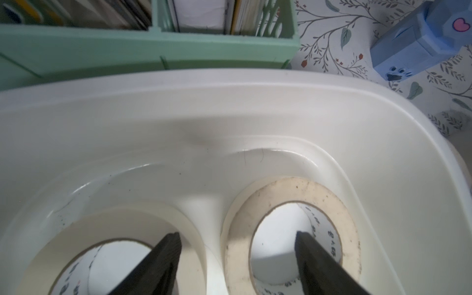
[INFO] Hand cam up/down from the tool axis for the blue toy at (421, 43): Up
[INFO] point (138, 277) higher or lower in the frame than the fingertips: Lower
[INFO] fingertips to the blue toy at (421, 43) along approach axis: 13.8 centimeters
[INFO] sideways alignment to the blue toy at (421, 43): Right: 19.4 centimeters
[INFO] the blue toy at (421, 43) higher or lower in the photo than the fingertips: Higher
